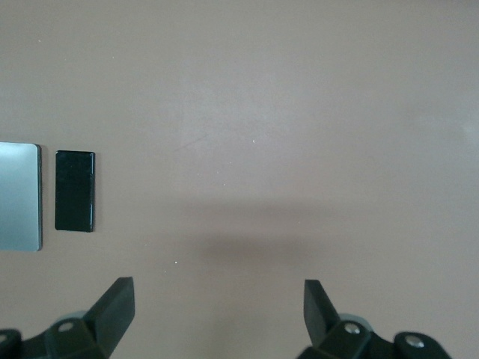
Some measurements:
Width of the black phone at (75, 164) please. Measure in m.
0.075

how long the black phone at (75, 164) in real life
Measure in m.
0.156

